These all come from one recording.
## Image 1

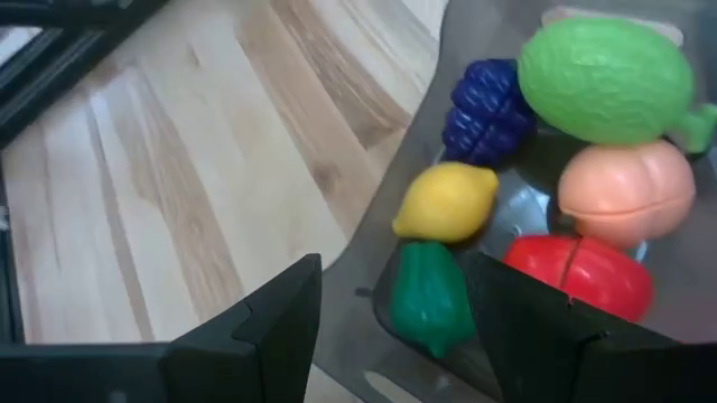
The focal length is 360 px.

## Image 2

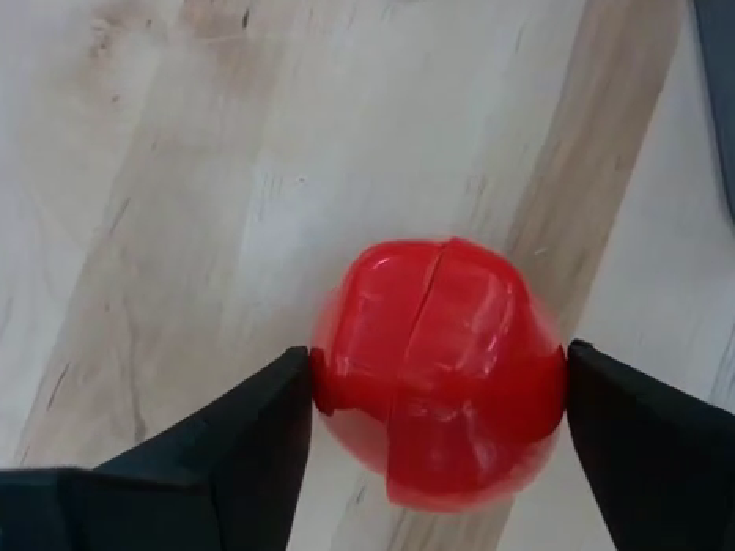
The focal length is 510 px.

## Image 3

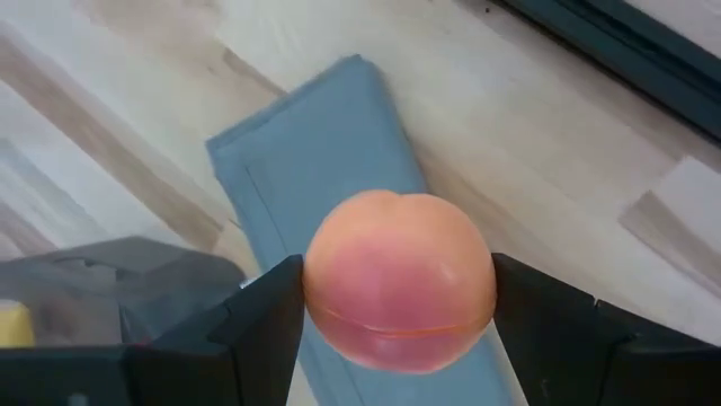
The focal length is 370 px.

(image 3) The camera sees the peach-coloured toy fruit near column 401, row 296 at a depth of 8.2 cm.
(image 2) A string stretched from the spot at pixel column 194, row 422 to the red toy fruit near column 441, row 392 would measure 3.8 cm.
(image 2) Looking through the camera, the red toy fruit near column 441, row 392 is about 8.2 cm away.
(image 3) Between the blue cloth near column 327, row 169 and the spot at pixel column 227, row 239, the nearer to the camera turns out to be the blue cloth near column 327, row 169.
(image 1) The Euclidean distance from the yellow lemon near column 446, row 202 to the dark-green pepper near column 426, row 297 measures 5.0 cm.
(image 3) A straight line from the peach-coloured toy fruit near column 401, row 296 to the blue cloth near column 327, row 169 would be 12.8 cm long.
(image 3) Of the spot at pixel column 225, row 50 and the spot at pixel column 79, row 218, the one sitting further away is the spot at pixel column 79, row 218.
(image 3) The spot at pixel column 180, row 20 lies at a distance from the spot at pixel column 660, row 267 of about 29.9 cm.
